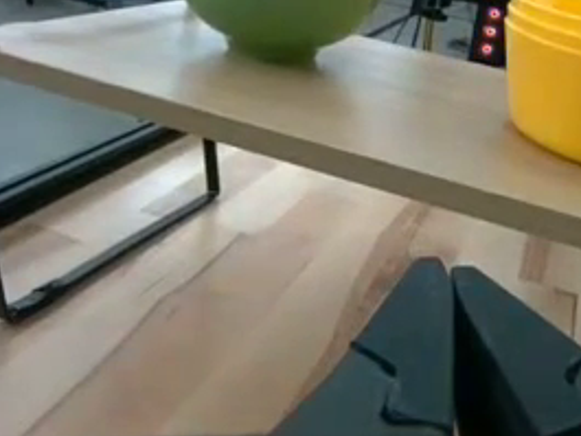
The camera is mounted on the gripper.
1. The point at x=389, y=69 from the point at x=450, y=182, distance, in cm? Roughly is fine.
15 cm
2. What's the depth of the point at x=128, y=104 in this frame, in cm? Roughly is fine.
31 cm
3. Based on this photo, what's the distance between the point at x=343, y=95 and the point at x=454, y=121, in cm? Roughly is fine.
6 cm
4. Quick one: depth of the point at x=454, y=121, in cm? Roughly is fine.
32 cm
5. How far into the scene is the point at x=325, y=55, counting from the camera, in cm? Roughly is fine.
41 cm
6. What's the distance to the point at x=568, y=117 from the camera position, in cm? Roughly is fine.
27 cm
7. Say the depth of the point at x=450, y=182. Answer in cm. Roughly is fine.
26 cm
